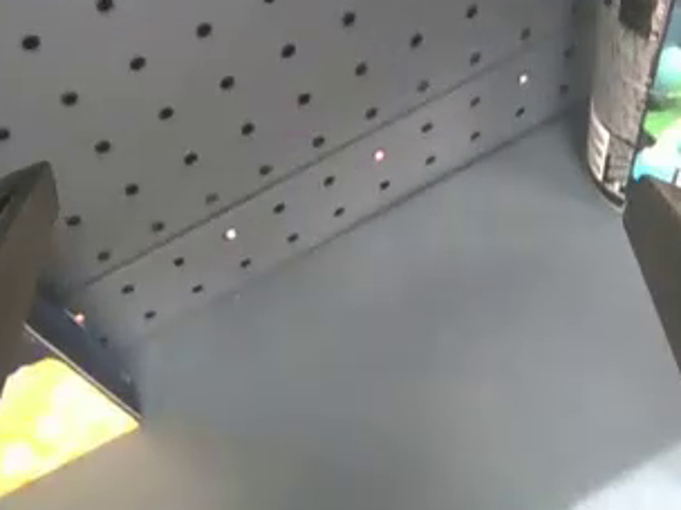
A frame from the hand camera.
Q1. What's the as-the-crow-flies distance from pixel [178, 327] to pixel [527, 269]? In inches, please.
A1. 6.4

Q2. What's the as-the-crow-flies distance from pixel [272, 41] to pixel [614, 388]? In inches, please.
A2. 7.5

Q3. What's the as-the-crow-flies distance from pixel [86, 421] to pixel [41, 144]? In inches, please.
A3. 4.7

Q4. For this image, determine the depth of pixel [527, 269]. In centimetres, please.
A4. 33.4

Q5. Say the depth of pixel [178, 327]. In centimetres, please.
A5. 34.0

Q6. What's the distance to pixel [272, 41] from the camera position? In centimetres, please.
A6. 25.4

